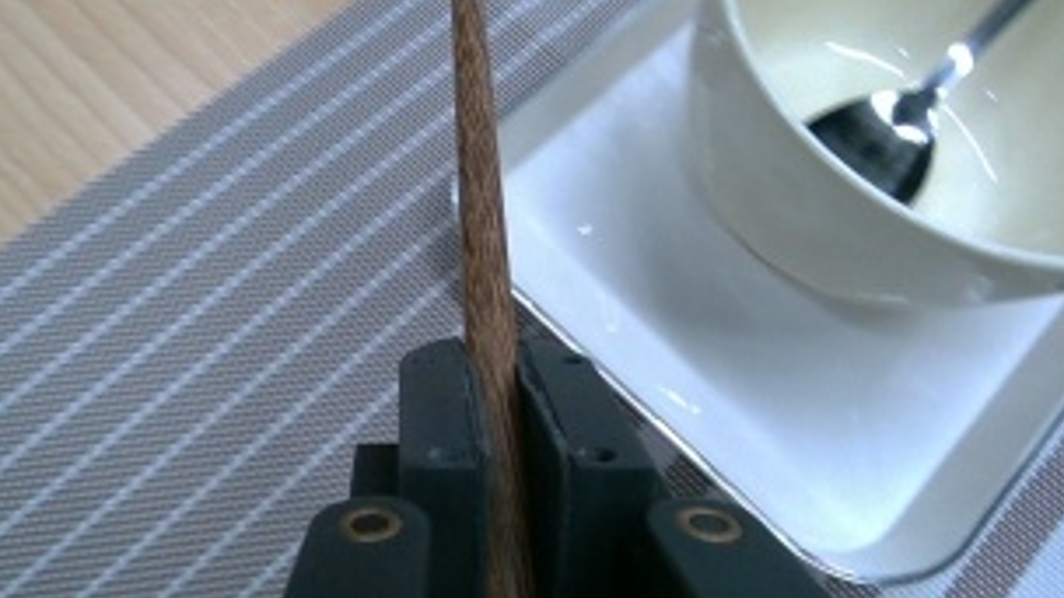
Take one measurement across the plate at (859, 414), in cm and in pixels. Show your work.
Physical span ≈ 15.2 cm
Edges: (535, 96), (1031, 455)
Apparent span = √((1031 − 535)² + (455 − 96)²) = 612 px
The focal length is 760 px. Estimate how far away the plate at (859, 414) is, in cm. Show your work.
Distance from the camera = focal length × physical span / apparent span = 760 × 15.2 / 612 = 18.9 cm
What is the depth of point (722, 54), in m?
0.160
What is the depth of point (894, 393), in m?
0.200
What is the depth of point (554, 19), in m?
0.238
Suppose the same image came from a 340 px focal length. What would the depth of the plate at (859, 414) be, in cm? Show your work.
Distance from the camera = focal length × physical span / apparent span = 340 × 15.2 / 612 = 8.4 cm
